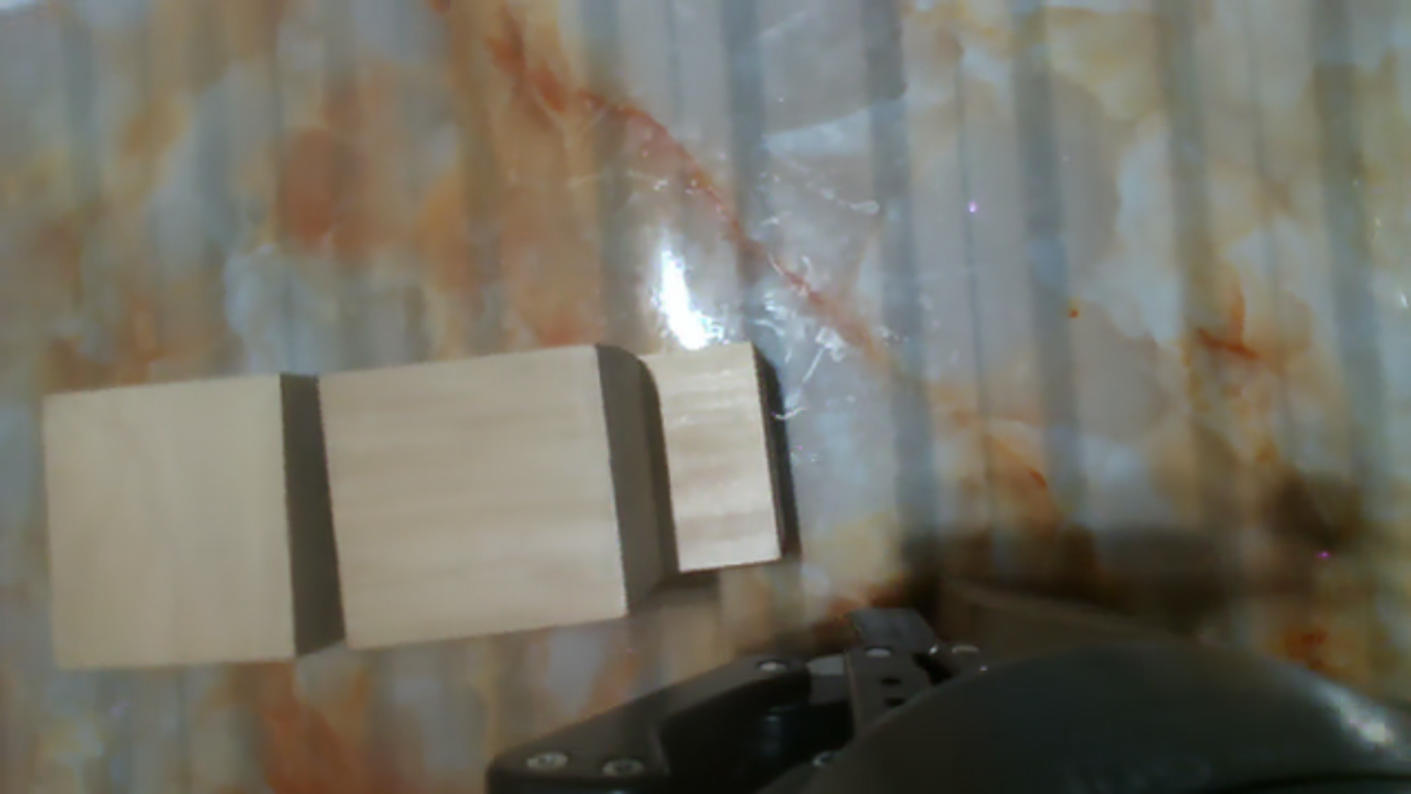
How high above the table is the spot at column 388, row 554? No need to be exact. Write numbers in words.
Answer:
Five inches.
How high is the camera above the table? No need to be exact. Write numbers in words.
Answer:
Thirteen inches.
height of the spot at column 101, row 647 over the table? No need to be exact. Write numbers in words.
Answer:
Five inches.
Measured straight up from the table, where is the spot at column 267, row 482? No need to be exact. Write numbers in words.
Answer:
Five inches.
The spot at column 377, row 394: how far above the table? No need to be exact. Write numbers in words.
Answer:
Five inches.
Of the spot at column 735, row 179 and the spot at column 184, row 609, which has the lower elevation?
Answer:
The spot at column 735, row 179.
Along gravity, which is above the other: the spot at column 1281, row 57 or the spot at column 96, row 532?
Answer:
The spot at column 96, row 532.
